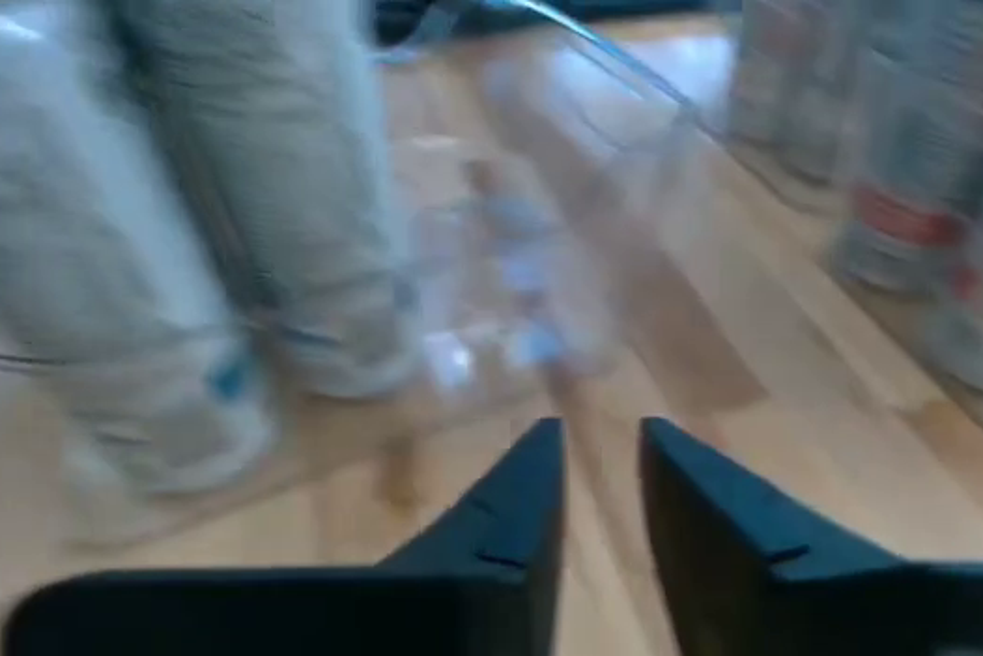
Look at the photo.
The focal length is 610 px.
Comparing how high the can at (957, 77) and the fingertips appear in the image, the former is higher.
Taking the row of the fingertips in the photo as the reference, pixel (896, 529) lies below it.
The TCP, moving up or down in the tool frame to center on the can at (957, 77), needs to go 7 cm up.
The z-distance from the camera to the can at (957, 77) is 23 cm.
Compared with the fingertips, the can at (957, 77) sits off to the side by 15 cm to the right.
